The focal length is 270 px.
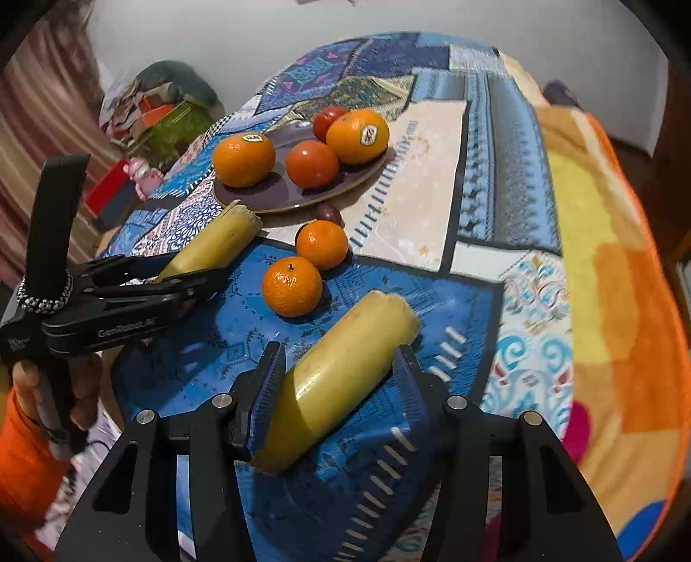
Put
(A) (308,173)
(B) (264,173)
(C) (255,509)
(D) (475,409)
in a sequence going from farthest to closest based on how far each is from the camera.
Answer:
(B) (264,173), (A) (308,173), (C) (255,509), (D) (475,409)

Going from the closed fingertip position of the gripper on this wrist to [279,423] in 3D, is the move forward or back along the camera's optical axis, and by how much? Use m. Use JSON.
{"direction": "back", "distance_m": 0.025}

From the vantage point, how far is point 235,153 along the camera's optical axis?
0.729ft

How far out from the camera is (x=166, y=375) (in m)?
0.14

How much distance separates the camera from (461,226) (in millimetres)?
171

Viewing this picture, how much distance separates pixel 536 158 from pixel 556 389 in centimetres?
19.0

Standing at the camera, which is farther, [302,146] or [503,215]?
[302,146]

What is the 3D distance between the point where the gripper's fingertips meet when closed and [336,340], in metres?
0.01

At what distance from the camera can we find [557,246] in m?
0.14

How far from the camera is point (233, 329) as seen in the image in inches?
6.47

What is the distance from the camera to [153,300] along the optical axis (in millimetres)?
115

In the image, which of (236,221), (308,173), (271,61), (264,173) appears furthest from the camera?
(271,61)

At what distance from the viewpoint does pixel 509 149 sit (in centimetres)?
18.0

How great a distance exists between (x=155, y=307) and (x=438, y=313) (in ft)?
0.51

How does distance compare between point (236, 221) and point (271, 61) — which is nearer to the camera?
point (236, 221)

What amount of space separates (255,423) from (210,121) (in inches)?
74.88

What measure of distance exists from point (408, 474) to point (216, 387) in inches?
4.51

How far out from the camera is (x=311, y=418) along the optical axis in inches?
4.25

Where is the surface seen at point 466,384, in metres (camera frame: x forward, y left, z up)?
(0.118, -0.065, -0.049)

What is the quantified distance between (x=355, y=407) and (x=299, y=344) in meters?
0.05

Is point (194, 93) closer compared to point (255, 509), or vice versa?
point (255, 509)

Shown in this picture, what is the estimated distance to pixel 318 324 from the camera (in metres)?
0.16

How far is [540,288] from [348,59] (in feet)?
1.91

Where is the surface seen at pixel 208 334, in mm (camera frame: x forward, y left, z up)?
(163, 87, -32)

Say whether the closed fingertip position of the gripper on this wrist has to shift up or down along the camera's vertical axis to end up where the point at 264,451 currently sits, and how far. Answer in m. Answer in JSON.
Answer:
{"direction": "down", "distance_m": 0.036}

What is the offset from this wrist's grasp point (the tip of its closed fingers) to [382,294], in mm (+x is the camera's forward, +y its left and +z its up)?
(3, -21, 33)

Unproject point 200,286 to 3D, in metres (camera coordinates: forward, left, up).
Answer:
(0.160, 0.091, 0.000)
